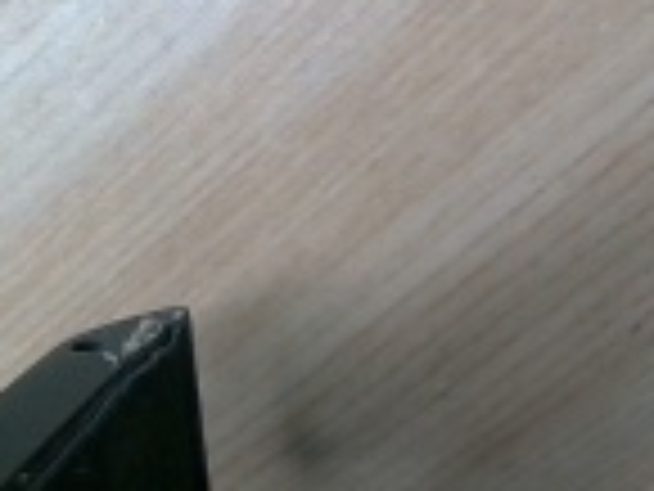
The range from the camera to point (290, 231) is 11.5 cm.
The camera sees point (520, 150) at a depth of 10.6 cm.
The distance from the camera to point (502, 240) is 10.9 cm.
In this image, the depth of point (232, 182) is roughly 11.4 cm.
